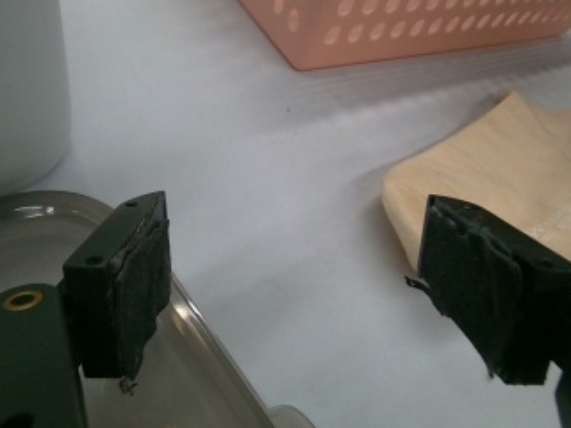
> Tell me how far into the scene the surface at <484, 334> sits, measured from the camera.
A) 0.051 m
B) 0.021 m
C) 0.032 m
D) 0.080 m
D
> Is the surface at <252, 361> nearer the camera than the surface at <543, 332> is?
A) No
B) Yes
A
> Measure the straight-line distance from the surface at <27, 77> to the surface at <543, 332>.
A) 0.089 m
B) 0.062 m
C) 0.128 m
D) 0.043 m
C
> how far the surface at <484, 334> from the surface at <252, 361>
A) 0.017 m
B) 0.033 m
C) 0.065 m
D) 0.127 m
C
